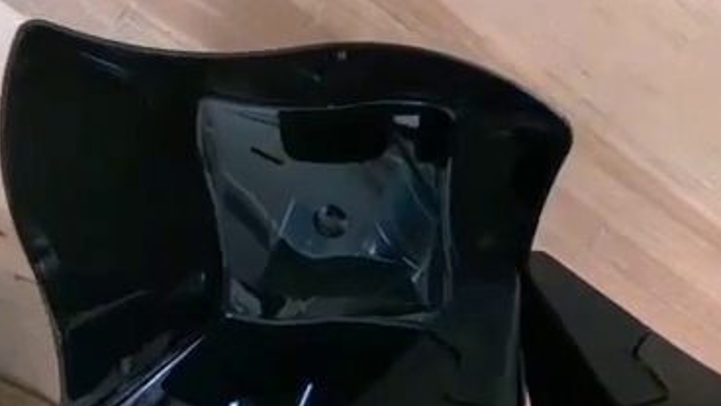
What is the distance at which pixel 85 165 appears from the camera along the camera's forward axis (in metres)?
0.12

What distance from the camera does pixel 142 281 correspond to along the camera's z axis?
0.431 ft

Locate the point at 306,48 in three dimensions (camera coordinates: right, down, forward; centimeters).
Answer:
(-1.0, -2.9, 12.2)

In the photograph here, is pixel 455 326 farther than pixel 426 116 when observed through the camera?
No

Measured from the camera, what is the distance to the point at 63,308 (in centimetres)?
13.3

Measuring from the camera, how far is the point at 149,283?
131 millimetres

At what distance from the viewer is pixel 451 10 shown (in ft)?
0.38

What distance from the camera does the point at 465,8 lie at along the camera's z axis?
4.54 inches

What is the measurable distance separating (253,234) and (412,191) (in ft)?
0.10

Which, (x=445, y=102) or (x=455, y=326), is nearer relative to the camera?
(x=455, y=326)

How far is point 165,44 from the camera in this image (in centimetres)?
13.1

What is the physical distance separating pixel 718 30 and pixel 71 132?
12.0 centimetres

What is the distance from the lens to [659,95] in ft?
0.37

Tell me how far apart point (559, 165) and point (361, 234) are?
0.135 feet

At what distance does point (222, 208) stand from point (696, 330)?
0.10 metres

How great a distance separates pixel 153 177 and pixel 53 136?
19mm

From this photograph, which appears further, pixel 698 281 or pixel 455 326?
pixel 698 281

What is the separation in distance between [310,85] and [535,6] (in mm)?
44

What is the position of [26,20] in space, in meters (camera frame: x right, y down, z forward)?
(-0.066, -0.037, 0.135)

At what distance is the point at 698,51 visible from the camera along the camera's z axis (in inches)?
4.29

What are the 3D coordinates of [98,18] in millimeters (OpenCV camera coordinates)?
(-51, -37, 132)
